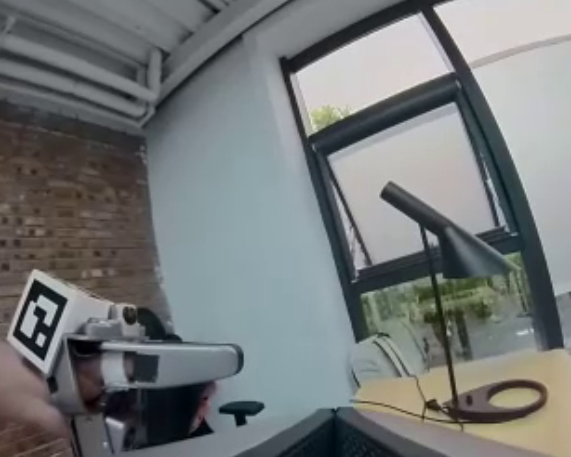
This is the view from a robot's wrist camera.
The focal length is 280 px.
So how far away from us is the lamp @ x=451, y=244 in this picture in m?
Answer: About 0.48 meters
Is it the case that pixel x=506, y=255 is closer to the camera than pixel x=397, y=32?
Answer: Yes
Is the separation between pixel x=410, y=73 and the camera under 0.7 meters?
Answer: No
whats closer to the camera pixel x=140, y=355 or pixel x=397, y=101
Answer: Pixel x=140, y=355
